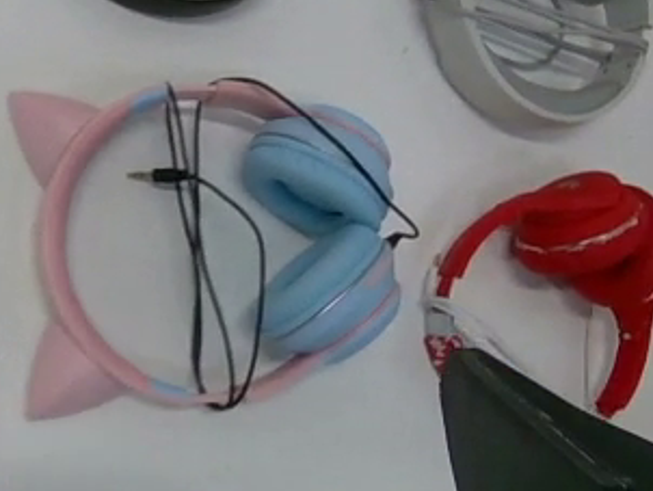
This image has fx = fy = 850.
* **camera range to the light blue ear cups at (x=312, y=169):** 45.7 cm
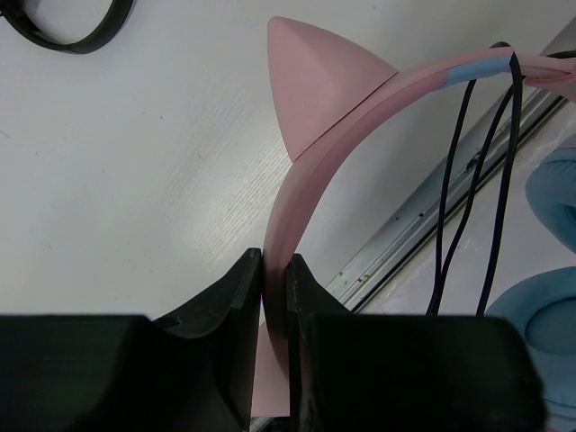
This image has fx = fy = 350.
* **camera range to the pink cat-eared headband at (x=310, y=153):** 11.9 cm
